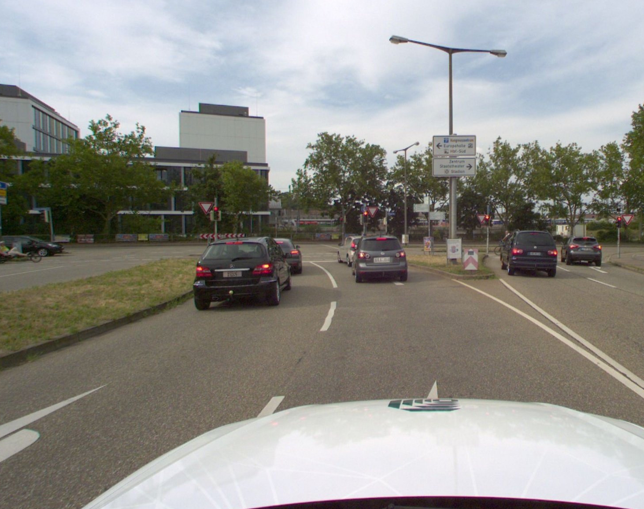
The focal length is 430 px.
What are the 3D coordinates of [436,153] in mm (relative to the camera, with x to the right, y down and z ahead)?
(5052, -4357, 17935)

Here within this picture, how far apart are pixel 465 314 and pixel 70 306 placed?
26.9ft

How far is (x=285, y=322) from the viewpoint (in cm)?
831

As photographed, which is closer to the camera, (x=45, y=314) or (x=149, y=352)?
(x=149, y=352)

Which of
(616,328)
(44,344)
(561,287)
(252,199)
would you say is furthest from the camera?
(252,199)

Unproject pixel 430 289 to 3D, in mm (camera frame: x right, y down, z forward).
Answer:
(3152, 1007, 11929)

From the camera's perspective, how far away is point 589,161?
57598 millimetres

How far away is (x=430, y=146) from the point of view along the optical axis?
18024 mm

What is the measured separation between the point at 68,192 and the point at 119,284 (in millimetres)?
39158

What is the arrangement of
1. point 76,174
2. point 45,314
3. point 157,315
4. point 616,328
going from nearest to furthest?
point 616,328 < point 45,314 < point 157,315 < point 76,174

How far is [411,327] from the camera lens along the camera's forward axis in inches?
283

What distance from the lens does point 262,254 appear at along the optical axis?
10.5 m

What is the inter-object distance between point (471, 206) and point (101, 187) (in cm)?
4294

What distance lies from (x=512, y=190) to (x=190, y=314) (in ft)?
172

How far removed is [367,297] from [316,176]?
41.2 metres

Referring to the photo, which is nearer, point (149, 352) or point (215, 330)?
point (149, 352)

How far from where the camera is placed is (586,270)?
1746 centimetres

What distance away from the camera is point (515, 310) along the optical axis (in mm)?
8186

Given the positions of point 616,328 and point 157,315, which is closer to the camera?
point 616,328

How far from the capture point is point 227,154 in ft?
241

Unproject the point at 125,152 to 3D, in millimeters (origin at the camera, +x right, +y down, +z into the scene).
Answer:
(-18419, -10016, 46899)

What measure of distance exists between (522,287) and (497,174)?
4715 centimetres

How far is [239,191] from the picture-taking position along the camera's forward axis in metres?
52.4
